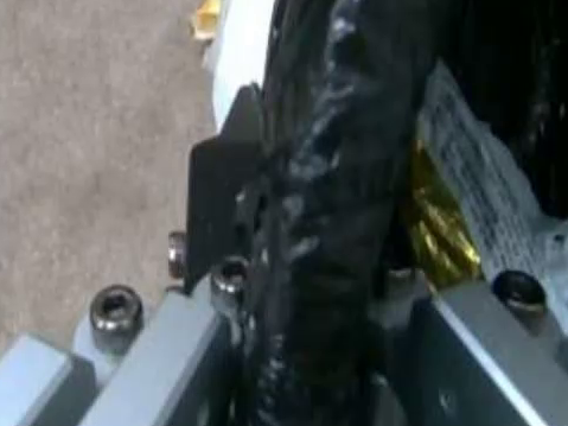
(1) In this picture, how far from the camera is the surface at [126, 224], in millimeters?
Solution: 441 mm
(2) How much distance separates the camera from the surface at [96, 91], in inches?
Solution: 18.5 in
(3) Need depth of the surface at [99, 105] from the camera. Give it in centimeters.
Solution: 46.6 cm
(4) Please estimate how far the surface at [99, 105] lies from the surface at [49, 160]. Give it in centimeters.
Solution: 5.4 cm
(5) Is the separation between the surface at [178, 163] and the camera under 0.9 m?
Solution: yes
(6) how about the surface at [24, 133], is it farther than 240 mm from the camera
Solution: yes
